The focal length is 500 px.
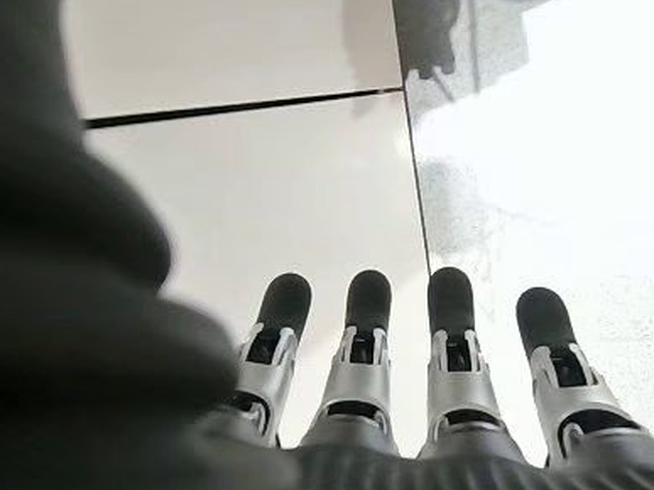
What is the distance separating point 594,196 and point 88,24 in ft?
1.457

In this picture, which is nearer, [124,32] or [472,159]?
[124,32]

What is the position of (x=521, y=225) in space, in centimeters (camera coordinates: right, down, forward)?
(19.5, -2.0, 49.9)

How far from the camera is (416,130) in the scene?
50.2 cm

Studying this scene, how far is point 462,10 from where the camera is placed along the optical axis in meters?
0.468

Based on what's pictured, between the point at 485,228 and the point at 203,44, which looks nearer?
the point at 203,44

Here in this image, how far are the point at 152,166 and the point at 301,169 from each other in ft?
0.386

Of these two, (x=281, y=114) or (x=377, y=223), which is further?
(x=377, y=223)

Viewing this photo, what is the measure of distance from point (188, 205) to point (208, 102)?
0.162 feet

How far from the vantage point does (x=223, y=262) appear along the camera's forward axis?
0.229m

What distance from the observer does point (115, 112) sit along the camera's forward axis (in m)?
0.183

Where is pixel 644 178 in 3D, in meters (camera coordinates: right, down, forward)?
(0.293, -0.062, 0.455)

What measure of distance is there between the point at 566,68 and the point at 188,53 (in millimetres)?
366

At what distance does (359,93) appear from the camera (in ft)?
1.317

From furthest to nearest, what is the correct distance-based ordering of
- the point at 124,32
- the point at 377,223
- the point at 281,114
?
the point at 377,223 → the point at 281,114 → the point at 124,32

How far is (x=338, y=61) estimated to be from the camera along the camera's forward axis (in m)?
0.367

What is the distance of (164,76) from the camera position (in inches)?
8.16

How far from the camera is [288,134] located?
0.292 metres

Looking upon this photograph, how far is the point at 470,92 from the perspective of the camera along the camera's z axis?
48.1 centimetres

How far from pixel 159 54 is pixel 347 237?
18.1 centimetres

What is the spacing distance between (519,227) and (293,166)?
0.297m

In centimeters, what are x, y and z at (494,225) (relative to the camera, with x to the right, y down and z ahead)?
(17.0, -2.0, 50.6)

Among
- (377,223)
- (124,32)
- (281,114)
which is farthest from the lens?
(377,223)
